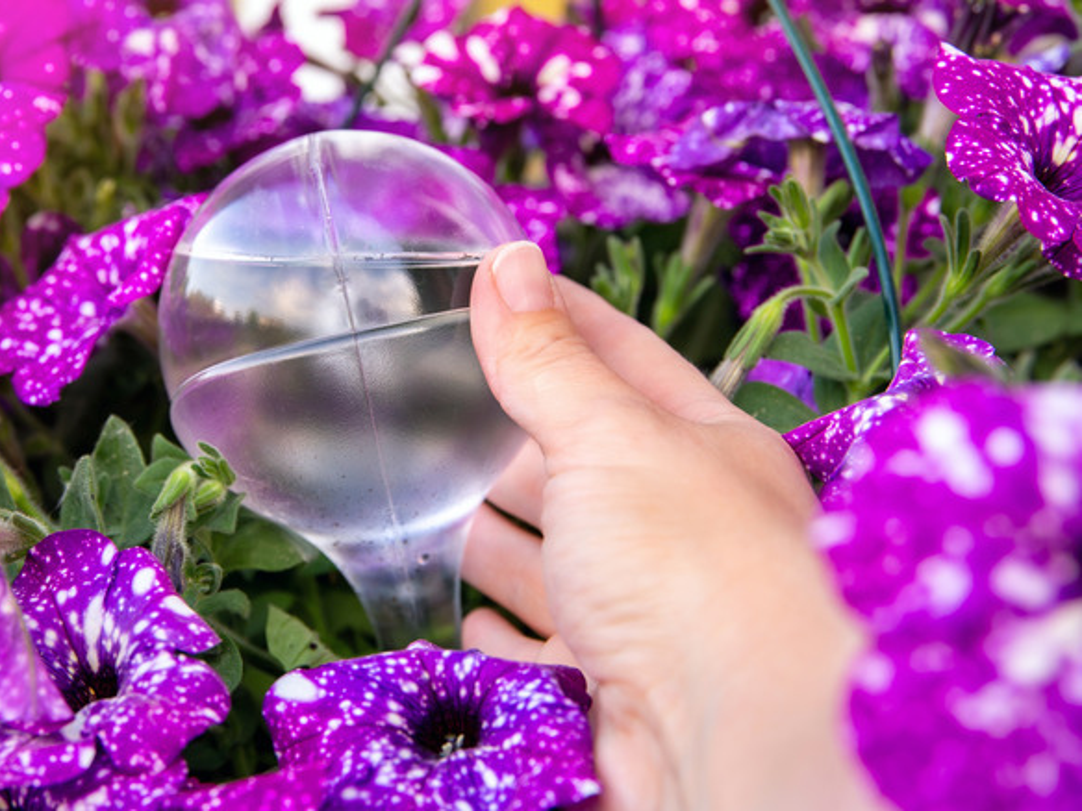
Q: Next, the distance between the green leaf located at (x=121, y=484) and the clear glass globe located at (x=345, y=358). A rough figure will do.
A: 7cm
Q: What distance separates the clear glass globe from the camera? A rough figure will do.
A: 29cm
